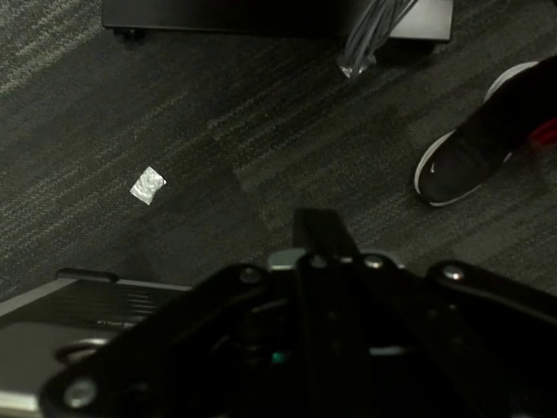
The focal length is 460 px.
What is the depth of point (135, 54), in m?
0.910
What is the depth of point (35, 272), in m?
0.974
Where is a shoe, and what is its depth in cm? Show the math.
Position in the image: (463, 158)
Opposite edges: (442, 135), (479, 186)
Span in the image = √((479 − 442)² + (186 − 135)²) = 63 px
Actual span ≈ 11.5 cm
Depth = focal length × actual span ÷ span in the image = 460 × 11.5 ÷ 63 = 84.0 cm
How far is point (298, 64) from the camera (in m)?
0.891
